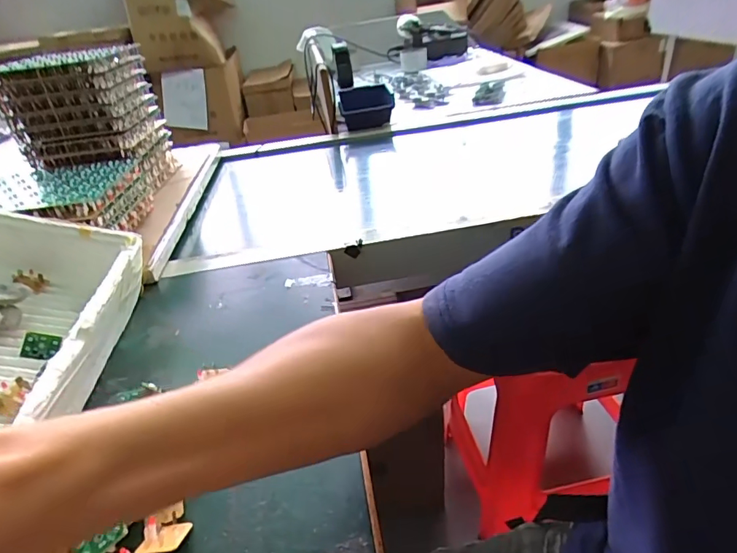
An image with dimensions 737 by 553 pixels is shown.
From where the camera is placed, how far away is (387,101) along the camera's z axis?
0.998 metres

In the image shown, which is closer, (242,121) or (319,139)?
(319,139)

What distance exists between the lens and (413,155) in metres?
1.083

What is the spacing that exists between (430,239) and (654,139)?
369mm

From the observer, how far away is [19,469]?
0.138m

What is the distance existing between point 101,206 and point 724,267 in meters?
0.567

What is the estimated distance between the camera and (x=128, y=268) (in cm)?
45.2

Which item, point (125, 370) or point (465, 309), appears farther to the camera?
point (125, 370)

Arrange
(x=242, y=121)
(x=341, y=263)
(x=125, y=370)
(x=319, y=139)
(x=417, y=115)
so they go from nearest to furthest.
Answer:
1. (x=125, y=370)
2. (x=341, y=263)
3. (x=319, y=139)
4. (x=417, y=115)
5. (x=242, y=121)

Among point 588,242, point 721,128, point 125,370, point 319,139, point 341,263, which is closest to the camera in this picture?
point 721,128

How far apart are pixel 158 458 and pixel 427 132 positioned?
3.096ft

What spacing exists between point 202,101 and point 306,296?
1839 millimetres

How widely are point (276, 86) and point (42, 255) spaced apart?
1.973 m

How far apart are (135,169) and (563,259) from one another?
56.7 centimetres

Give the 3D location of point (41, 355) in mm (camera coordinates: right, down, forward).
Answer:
(-288, 69, 412)

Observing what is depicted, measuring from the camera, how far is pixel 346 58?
132.3 cm

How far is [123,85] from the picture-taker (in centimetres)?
67.7

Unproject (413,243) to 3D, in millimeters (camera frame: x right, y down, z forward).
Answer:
(57, -41, 591)

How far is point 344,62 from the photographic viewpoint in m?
1.277

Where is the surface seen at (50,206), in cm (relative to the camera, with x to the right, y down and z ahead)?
(-34.2, -7.6, 50.4)

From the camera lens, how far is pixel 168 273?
0.570 metres

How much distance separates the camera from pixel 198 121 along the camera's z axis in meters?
2.127

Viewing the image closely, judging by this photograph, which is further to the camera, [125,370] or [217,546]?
[125,370]
